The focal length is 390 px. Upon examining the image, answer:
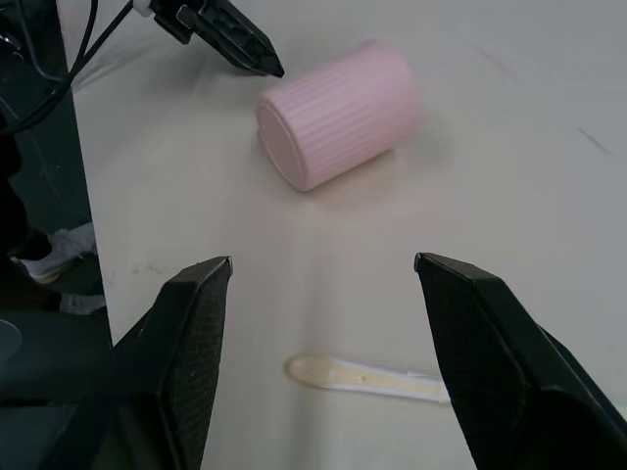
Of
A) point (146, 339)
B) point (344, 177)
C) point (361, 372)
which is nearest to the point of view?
point (146, 339)

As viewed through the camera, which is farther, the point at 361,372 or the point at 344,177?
the point at 344,177

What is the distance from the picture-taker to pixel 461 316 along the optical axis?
0.250 ft

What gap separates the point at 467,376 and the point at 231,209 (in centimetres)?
22.5

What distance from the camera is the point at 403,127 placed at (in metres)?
0.271

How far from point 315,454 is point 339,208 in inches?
6.11

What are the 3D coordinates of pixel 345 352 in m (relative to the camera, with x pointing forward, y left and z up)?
(0.216, -0.021, -0.066)

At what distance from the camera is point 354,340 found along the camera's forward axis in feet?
0.722

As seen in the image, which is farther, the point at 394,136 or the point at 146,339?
the point at 394,136

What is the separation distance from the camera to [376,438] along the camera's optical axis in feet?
0.630

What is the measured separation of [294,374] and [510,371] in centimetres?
16.5

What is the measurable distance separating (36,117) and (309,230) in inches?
11.29

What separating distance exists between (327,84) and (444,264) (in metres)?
0.190

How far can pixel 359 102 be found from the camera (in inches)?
9.86

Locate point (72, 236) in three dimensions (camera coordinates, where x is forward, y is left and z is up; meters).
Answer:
(0.965, 0.591, -0.004)

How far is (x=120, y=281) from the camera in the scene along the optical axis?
24.9 centimetres

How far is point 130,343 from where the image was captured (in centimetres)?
6.2

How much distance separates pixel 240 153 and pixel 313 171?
7.9cm

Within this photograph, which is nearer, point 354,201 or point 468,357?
point 468,357

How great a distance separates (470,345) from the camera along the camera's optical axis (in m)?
0.072

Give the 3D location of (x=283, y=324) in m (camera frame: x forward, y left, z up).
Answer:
(0.228, 0.014, -0.053)

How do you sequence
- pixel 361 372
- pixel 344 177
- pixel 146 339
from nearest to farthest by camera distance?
pixel 146 339, pixel 361 372, pixel 344 177

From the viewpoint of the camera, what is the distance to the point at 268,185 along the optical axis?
0.286m
